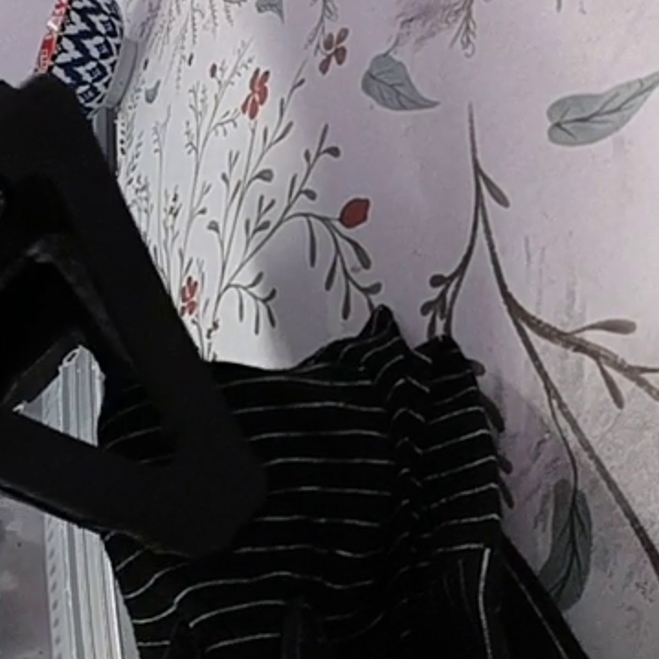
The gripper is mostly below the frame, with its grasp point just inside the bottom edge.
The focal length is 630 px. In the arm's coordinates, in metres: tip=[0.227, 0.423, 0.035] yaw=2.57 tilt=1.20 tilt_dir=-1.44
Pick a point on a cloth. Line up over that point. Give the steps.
Cloth: pixel (377, 529)
Where the gripper would land: (252, 639)
Offset right in the image ≈ 0.009 m
Offset up in the image ≈ 0.018 m
Image right, in the arm's axes = (cos(yaw), sin(yaw)) = (cos(2.57), sin(2.57)) = (-0.841, 0.541)
Image up, in the arm's axes = (-sin(yaw), cos(yaw)) = (-0.541, -0.841)
Move = offset right · image right + offset up · image up = 0.009 · (-0.841, 0.541) + 0.018 · (-0.541, -0.841) = (-0.017, -0.010) m
Target = tip + move = (0.227, 0.423) + (-0.017, -0.010) = (0.210, 0.413) m
Distance to move = √((-0.017)² + (-0.010)²) = 0.01972 m
Already lined up (within 0.02 m)? 0.01972 < 0.02, so yes
